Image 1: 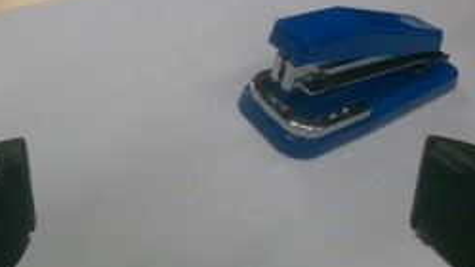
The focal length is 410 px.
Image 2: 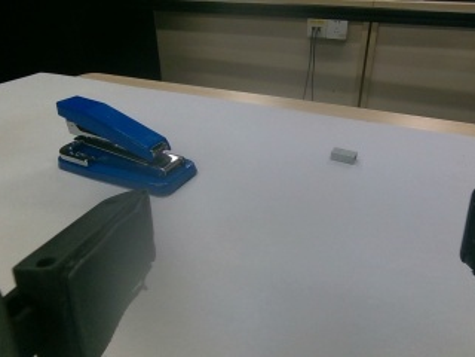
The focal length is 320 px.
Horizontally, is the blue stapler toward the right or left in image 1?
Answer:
Right
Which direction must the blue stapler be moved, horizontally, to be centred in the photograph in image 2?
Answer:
Right
